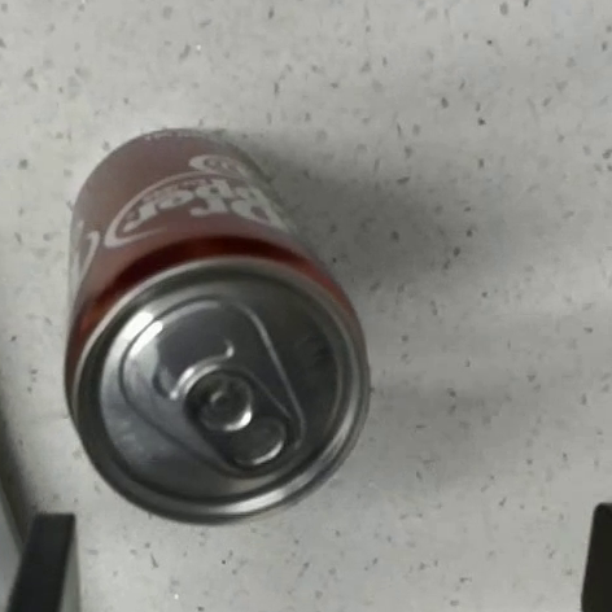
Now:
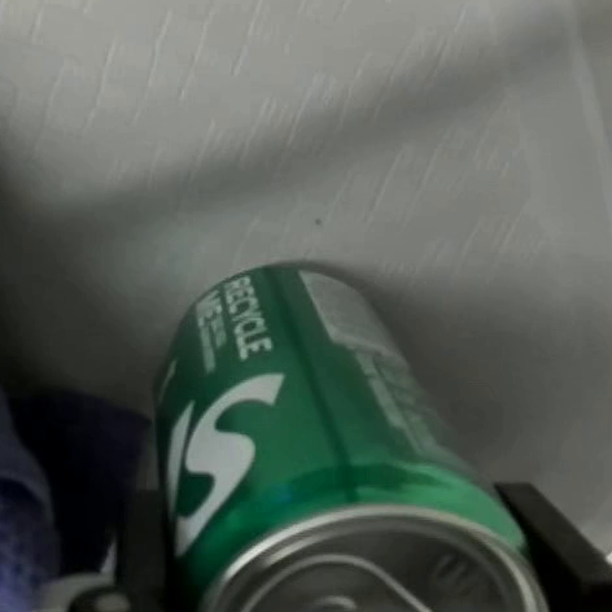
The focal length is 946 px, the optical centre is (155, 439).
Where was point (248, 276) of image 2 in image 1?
out of view
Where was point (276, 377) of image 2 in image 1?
out of view
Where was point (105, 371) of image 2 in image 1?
out of view
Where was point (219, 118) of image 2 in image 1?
out of view
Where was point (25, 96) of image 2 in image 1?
out of view
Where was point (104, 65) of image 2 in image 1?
out of view
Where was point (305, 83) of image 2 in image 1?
out of view
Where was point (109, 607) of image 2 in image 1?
on the gripper
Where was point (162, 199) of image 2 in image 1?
out of view
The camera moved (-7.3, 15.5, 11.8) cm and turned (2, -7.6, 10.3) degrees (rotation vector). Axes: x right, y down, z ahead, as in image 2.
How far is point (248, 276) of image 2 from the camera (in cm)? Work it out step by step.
Same point in image 1: out of view, so can't triangulate
Depth ≈ 20.8 cm
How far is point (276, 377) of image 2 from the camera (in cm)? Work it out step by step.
Same point in image 1: out of view, so can't triangulate
Depth ≈ 16.4 cm
